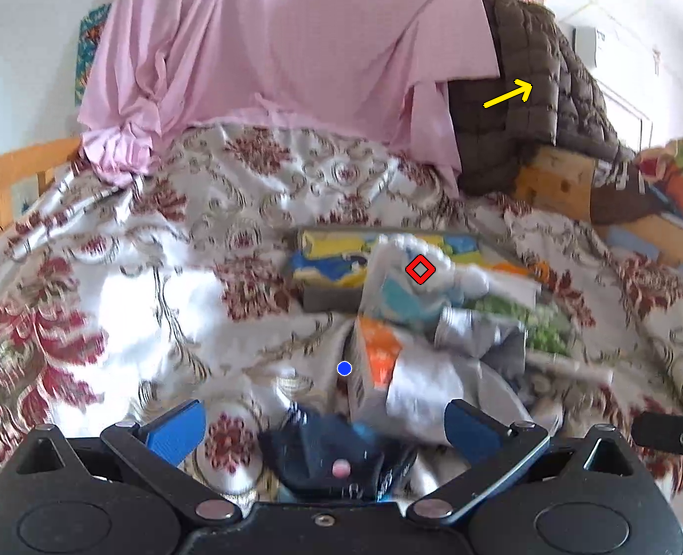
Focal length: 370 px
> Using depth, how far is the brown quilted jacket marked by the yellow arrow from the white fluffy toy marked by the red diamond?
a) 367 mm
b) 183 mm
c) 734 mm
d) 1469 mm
c)
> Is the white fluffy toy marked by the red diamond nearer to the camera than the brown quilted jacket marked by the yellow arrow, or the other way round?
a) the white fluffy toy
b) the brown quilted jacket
a)
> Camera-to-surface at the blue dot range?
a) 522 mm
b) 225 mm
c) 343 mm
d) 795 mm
c)
